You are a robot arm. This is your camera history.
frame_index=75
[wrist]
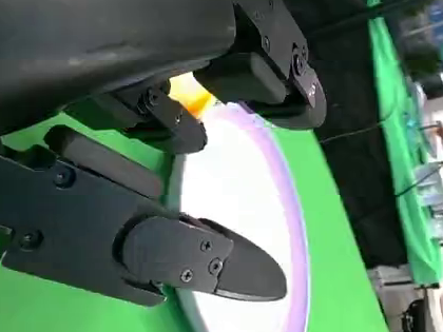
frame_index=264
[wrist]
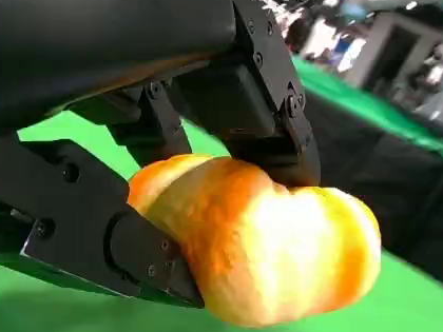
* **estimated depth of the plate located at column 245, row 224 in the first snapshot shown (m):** 0.329
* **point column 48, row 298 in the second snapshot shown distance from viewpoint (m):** 0.187
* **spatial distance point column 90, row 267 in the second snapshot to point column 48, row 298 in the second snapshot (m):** 0.114
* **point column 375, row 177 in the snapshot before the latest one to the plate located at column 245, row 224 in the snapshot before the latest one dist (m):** 0.685
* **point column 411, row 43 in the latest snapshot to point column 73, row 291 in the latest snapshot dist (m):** 5.312
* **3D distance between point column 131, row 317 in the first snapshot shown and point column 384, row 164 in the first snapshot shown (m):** 0.814
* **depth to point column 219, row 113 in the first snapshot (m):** 0.302
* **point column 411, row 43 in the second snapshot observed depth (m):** 4.740
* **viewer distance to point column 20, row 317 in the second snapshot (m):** 0.173
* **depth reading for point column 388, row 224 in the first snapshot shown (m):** 0.966
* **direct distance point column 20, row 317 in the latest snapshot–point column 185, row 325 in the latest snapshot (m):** 0.074
